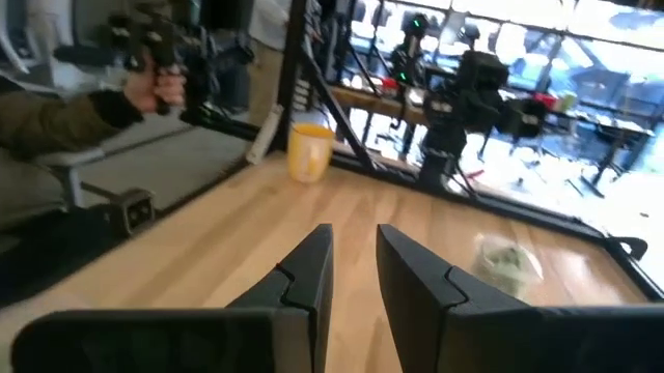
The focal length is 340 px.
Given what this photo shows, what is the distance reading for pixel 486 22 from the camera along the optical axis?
3831 mm

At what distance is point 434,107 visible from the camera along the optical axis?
0.551m

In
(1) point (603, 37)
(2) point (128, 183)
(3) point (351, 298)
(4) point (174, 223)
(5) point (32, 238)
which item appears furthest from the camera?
(1) point (603, 37)

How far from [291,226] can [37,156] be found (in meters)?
0.582

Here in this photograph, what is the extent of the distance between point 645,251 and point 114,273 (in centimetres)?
88.2

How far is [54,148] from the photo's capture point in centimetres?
69.7

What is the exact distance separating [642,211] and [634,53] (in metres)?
1.652

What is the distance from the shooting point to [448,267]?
0.077m

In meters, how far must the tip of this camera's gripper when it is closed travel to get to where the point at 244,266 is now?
0.344

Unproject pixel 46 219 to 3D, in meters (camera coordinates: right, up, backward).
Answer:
(-0.540, -0.066, -0.637)

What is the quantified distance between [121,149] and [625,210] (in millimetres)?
4405

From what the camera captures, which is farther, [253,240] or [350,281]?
[253,240]

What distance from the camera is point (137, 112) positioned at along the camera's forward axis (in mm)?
722

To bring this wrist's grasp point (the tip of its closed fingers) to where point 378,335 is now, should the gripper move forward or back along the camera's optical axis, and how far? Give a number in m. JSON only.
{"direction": "forward", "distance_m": 0.256}

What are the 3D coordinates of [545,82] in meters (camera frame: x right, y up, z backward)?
(2.436, 1.158, -3.803)

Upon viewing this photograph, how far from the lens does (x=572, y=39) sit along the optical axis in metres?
3.602

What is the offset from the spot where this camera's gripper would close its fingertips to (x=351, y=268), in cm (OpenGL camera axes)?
(1.8, -9.6, -35.2)

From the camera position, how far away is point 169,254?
1.362 feet

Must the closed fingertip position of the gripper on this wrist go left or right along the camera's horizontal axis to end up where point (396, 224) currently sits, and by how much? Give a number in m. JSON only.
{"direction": "right", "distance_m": 0.106}

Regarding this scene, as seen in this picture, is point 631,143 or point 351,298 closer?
point 351,298

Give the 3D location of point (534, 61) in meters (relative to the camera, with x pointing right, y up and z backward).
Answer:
(2.308, 1.387, -3.786)

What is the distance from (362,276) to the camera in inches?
17.69

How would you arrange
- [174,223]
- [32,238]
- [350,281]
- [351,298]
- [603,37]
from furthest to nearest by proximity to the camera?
[603,37]
[32,238]
[174,223]
[350,281]
[351,298]

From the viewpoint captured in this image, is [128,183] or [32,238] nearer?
[32,238]

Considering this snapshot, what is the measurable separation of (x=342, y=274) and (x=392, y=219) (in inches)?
7.87

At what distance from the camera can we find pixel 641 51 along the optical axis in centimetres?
343.1

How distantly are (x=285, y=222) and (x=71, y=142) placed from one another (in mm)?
525
